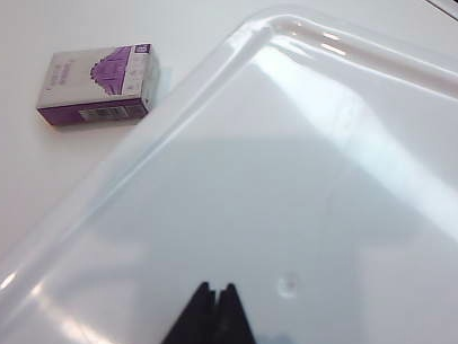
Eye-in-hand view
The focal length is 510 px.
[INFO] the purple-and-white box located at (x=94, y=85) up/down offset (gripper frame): down 9.2cm
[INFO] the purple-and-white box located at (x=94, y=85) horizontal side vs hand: left
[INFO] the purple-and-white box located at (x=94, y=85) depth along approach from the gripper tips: 24.6cm
